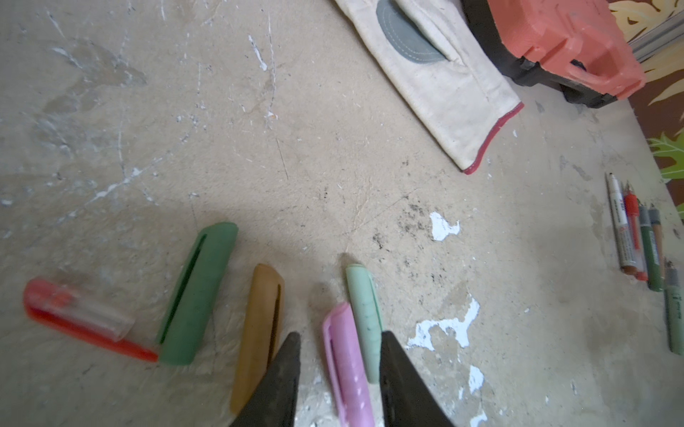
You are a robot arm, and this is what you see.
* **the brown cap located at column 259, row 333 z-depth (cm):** 10.9
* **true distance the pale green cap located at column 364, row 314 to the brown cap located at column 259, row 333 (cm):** 5.5
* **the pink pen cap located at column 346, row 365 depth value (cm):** 12.0
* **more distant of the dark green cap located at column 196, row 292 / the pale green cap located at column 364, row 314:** pale green cap
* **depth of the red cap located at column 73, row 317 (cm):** 9.2
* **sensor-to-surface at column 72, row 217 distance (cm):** 10.2
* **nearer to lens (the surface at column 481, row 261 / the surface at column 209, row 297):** surface at column 209, row 297
